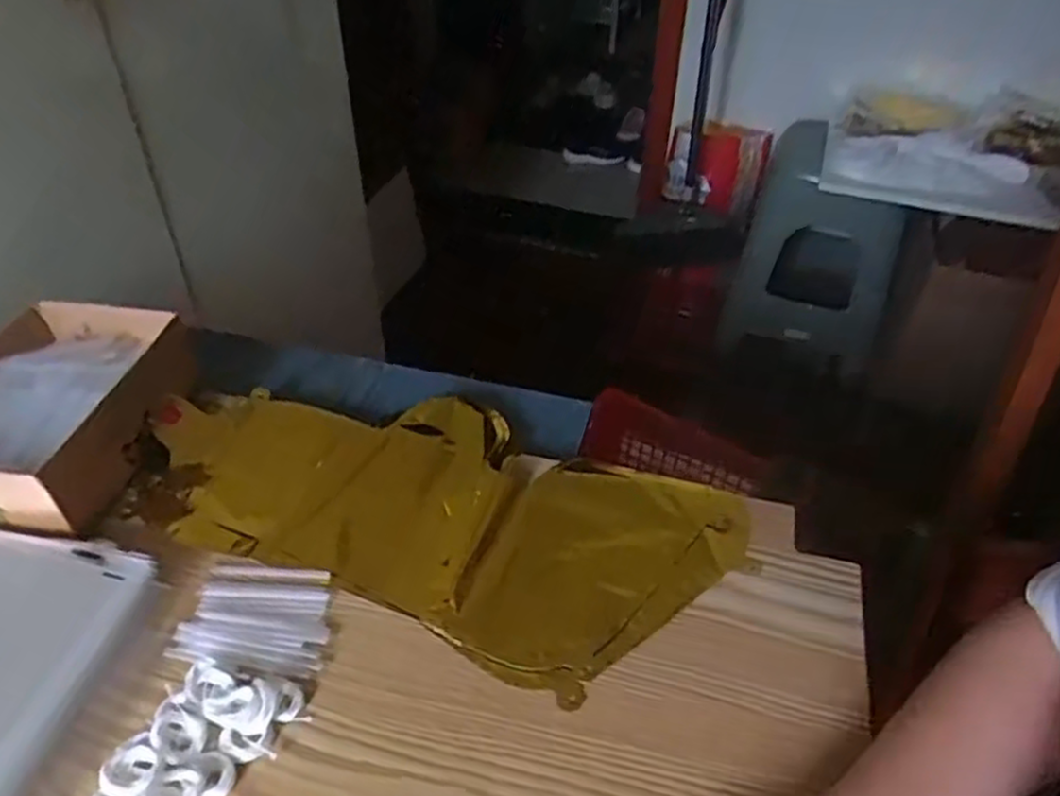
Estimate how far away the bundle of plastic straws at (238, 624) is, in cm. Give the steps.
Edges: (179, 623), (326, 646)
Real size ≈ 9.4 cm
Apparent size = √((326 - 179)² + (646 - 623)²) = 149 px
Focal length ≈ 760 px
Distance from the camera = focal length · real size / apparent size = 760 · 9.4 / 149 = 47.9 cm
